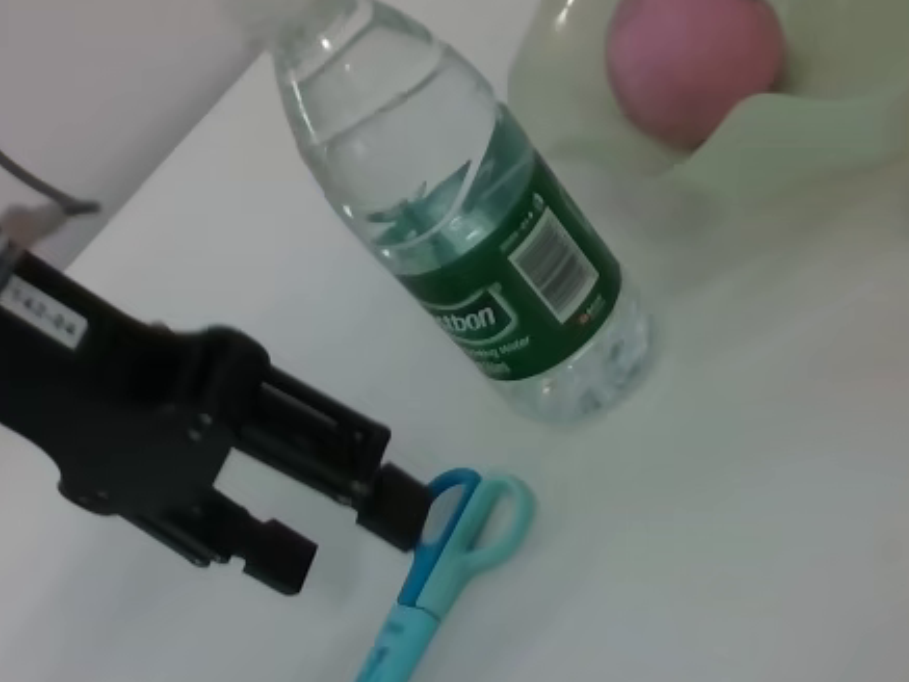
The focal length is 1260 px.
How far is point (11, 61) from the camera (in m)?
0.77
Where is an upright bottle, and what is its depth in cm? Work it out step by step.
Location: (471, 225)
Edge pixels: (377, 256), (530, 142)
Size in pixels = √((530 - 377)² + (256 - 142)²) = 191 px
Physical size ≈ 5.6 cm
Distance from the camera = focal length × physical size / size in pixels = 1260 × 5.6 / 191 = 36.9 cm
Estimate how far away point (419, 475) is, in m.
0.46
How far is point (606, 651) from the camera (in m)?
0.36
